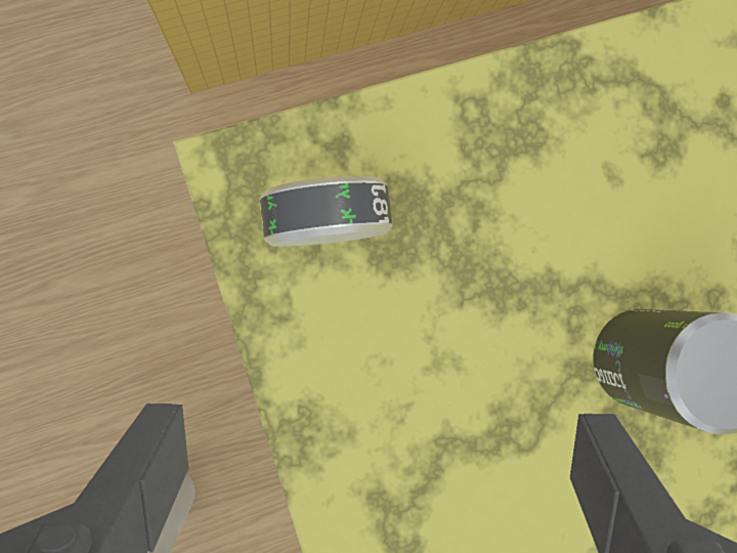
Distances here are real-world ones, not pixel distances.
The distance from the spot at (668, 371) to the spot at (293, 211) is 246 mm.
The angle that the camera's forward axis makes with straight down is 7 degrees.
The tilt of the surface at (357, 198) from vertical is 66 degrees.
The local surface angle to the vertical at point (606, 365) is 0 degrees.
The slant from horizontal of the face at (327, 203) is 2 degrees.
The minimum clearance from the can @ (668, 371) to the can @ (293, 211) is 179 mm.
